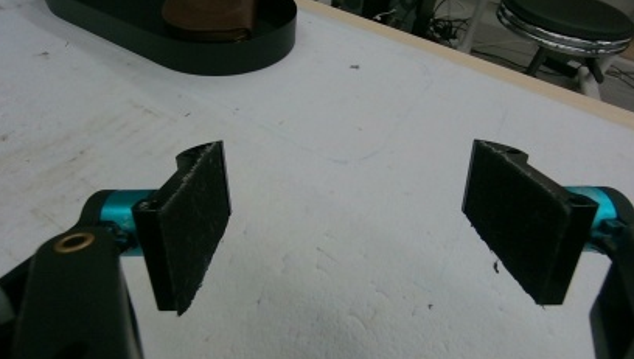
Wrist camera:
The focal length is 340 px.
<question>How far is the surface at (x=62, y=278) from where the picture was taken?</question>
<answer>5.8 centimeters</answer>
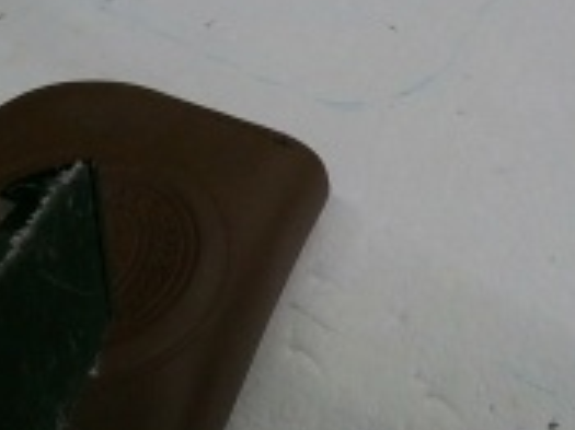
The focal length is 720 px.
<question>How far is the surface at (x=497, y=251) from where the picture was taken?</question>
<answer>18.4 centimeters</answer>
